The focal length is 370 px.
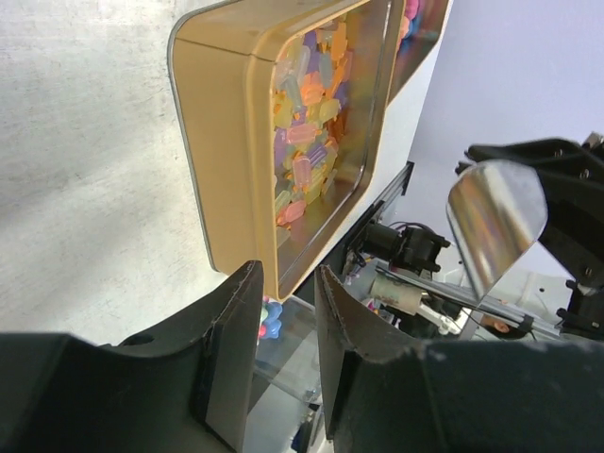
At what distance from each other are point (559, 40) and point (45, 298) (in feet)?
2.822

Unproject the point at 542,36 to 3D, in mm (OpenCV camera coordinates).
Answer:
(447, -359, 677)

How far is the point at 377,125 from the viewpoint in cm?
33.3

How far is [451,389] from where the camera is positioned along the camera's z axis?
30 mm

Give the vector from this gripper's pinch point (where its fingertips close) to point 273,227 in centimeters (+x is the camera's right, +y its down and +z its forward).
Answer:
(-1.0, -1.9, 6.0)

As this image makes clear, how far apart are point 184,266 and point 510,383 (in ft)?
0.771

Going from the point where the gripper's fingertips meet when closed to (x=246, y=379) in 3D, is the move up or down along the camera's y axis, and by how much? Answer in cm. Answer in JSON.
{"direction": "down", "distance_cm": 3.1}

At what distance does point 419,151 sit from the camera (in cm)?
89.3

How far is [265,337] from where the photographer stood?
0.337 meters

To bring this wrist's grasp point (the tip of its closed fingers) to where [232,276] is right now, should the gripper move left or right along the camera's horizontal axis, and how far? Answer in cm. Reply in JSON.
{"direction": "left", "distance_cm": 1.8}

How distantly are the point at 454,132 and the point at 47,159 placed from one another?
84.6 cm

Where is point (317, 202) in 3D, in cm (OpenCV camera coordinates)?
(1.7, -2.7, 35.6)

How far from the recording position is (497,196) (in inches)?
8.26

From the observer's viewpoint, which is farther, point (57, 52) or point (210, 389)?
point (57, 52)

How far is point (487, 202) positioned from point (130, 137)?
0.634 feet

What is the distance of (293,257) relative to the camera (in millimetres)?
305

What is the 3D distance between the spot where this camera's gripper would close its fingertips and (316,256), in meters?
0.157

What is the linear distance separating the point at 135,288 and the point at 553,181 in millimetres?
280

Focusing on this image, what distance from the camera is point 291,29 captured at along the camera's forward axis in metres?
0.160

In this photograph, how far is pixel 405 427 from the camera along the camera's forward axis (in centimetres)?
3.6

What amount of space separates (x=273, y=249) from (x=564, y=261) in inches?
8.30

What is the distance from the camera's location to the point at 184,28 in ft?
0.551

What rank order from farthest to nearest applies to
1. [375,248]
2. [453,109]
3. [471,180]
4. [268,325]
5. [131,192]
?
[453,109]
[375,248]
[268,325]
[471,180]
[131,192]

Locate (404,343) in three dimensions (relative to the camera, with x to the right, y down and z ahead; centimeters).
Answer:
(2.0, 2.2, 7.2)

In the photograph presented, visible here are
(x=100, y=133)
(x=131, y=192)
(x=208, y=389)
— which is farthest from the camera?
(x=131, y=192)
